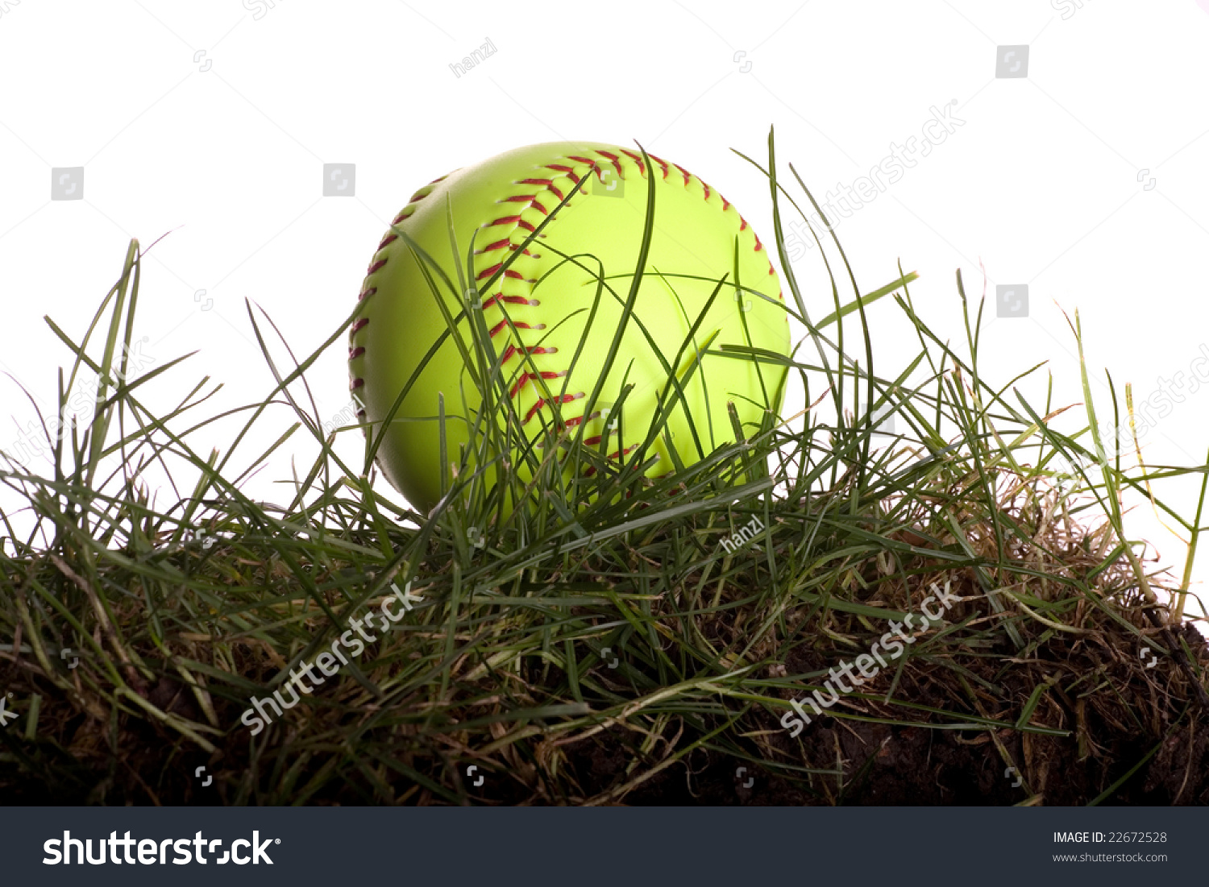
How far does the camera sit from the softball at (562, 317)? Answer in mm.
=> 357
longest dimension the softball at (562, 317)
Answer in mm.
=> 96
